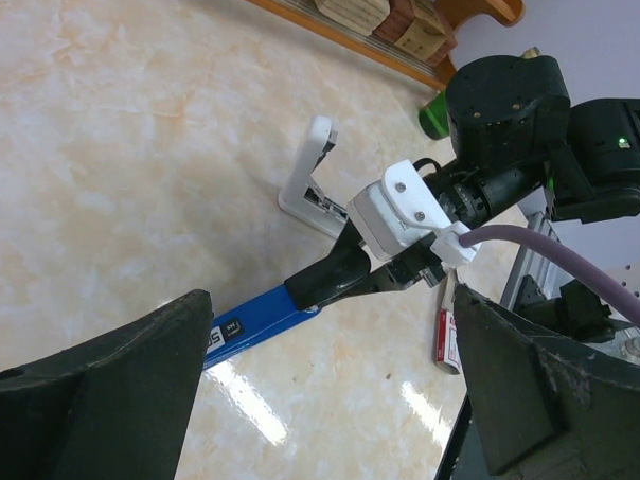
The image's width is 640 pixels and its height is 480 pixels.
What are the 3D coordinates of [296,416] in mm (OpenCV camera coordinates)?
(-21, 153, 356)

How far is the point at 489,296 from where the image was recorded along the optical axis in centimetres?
62.5

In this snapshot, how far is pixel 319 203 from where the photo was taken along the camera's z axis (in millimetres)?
418

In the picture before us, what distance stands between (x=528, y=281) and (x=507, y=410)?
68.0 cm

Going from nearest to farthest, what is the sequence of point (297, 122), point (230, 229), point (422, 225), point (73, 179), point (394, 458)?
point (422, 225) → point (73, 179) → point (230, 229) → point (394, 458) → point (297, 122)

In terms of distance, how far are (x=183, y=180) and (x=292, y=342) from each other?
0.175 metres

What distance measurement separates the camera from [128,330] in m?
0.104

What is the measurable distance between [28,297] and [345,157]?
1.193 feet

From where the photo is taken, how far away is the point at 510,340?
3.84 inches

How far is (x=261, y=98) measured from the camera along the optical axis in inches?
18.18

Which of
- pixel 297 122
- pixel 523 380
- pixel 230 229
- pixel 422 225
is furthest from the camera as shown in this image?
pixel 297 122

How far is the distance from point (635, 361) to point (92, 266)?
88.9 centimetres

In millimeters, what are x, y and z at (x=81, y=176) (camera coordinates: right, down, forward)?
(-180, -48, 313)

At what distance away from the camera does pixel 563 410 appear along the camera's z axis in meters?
0.075

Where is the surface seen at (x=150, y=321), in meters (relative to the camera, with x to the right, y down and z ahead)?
(-0.045, 0.022, 0.110)

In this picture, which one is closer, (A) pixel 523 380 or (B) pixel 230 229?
(A) pixel 523 380

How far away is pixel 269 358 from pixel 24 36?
321mm

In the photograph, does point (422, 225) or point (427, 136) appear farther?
point (427, 136)

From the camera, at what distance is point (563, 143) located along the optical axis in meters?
0.267

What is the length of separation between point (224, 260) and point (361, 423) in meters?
0.205

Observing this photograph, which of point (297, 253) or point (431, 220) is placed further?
point (297, 253)

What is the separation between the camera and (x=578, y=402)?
7.0cm

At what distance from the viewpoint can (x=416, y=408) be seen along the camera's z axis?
450 millimetres
